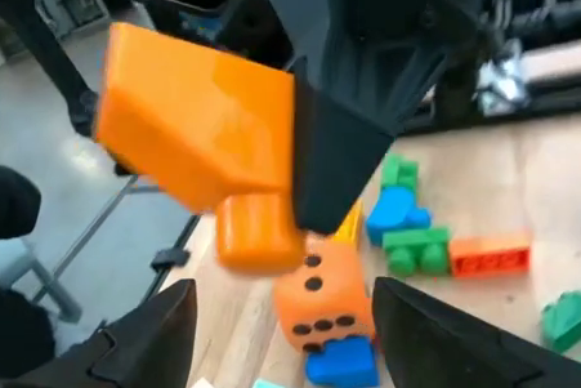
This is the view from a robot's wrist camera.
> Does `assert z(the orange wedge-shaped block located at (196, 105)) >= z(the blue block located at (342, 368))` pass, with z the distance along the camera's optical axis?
no
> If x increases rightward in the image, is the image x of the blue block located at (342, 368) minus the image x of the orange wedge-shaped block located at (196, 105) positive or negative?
positive
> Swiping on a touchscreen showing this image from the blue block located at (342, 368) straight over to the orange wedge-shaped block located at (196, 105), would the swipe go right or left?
left
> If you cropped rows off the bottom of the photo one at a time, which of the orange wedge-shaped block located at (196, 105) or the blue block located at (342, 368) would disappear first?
the blue block
